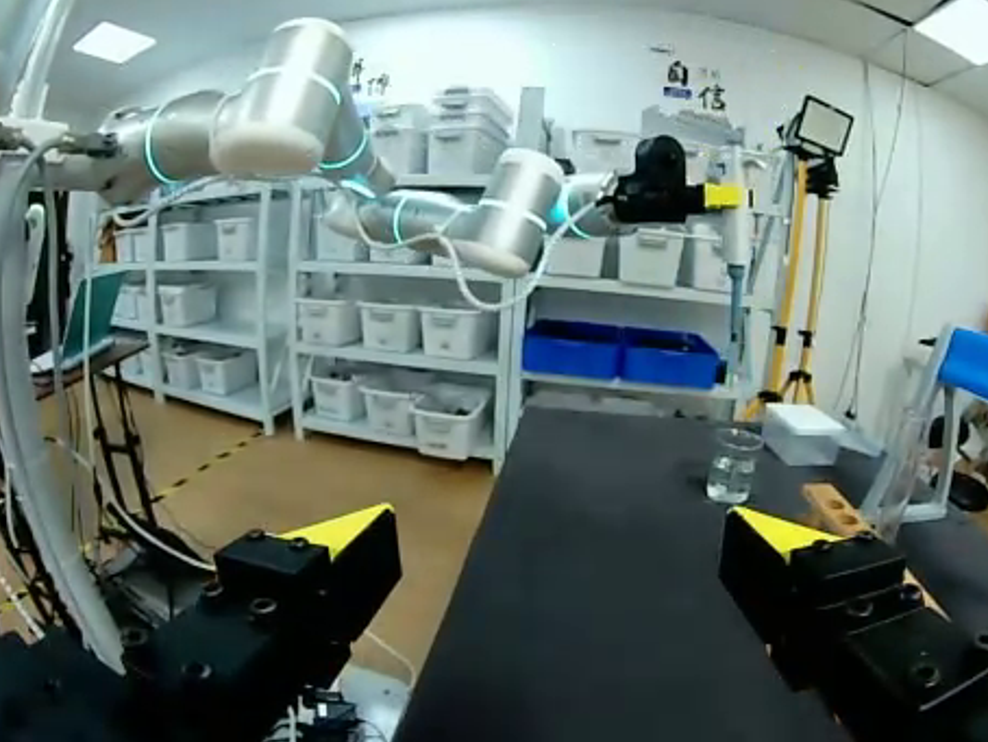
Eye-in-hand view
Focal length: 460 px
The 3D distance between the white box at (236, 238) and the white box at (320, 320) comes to 75.5 cm.
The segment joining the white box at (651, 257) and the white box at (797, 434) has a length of 129.5 cm.
